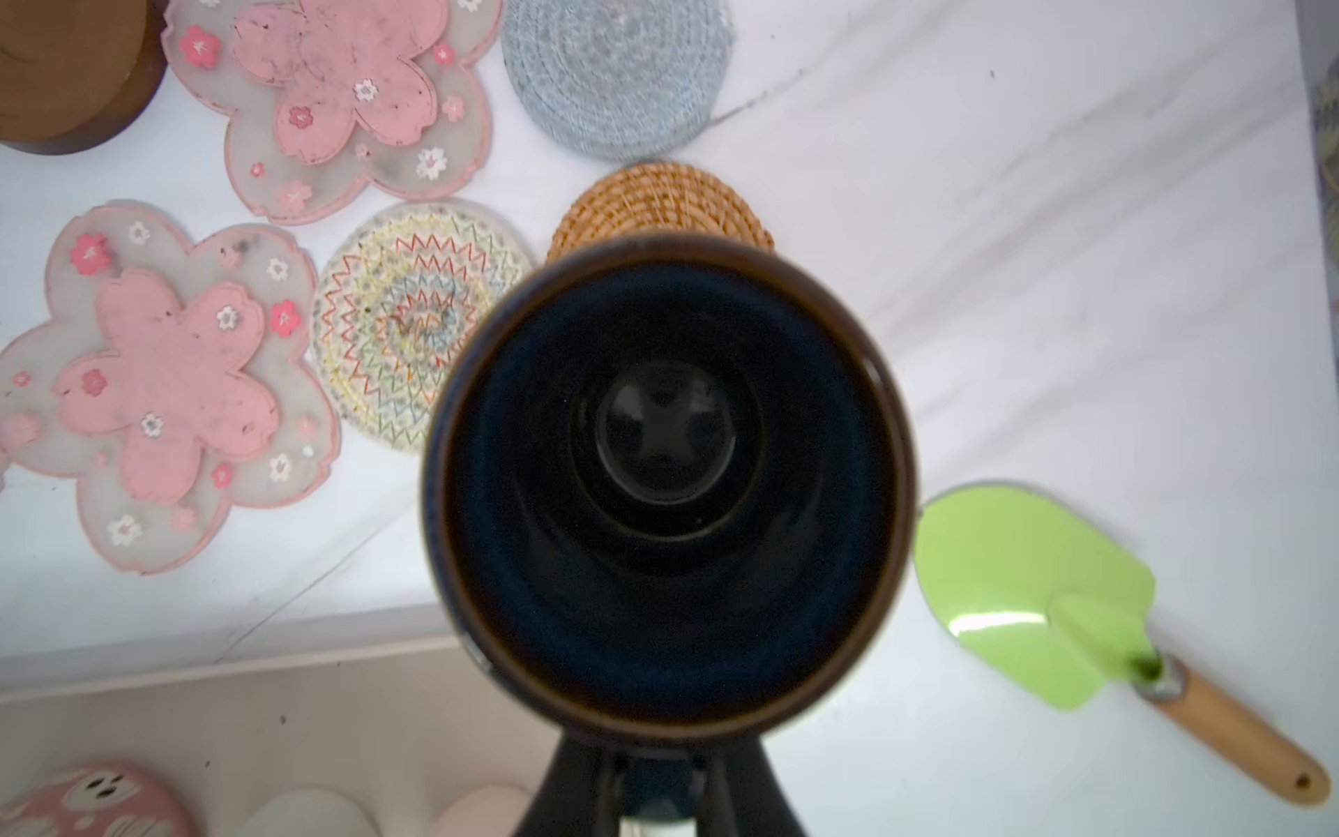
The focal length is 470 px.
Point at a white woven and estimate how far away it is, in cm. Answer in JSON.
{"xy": [413, 319], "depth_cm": 21.1}
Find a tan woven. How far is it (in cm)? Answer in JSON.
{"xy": [663, 199], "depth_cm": 21.3}
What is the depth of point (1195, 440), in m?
0.218
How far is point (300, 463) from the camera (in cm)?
21.4
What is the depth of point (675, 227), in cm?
21.3
